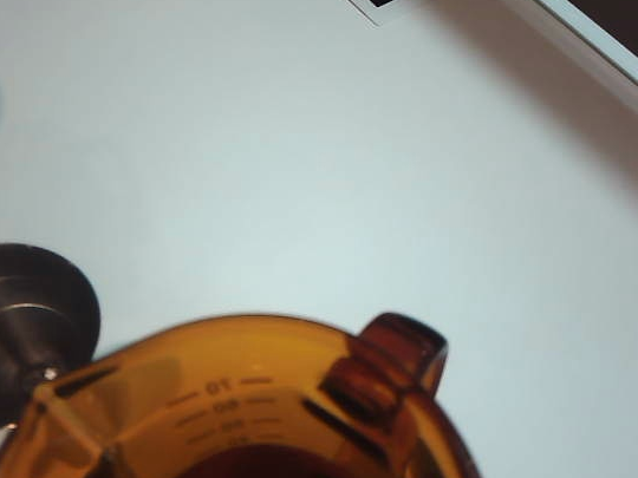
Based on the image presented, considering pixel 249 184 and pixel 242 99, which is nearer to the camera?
pixel 249 184

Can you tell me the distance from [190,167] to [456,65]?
0.702 ft

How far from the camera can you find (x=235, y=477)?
9.2cm

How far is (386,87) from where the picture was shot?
36.6cm

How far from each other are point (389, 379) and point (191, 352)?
0.03 meters

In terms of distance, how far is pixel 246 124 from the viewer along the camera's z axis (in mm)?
322

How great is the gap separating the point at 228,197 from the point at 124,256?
6.3 cm

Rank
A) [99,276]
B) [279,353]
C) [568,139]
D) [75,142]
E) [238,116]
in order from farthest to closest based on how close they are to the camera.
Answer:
[568,139]
[238,116]
[75,142]
[99,276]
[279,353]

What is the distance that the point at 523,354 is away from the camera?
0.29 meters

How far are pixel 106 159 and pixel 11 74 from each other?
2.97 inches

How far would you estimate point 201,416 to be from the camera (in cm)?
7.9

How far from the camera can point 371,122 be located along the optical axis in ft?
1.14

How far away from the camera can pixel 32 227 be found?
26.1cm

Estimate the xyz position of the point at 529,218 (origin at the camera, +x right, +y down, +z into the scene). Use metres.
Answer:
(0.133, -0.013, 0.339)

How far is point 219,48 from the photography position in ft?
1.14

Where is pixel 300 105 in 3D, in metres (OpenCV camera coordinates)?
(-0.012, -0.084, 0.340)

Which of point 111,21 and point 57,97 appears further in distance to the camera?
point 111,21

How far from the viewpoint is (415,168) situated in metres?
0.34

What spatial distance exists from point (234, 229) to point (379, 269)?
0.269 ft

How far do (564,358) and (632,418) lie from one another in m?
0.05

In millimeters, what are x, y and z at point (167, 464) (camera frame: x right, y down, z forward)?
(-23, 34, 81)

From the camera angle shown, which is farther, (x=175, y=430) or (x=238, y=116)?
(x=238, y=116)

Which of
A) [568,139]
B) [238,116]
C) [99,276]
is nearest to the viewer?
[99,276]
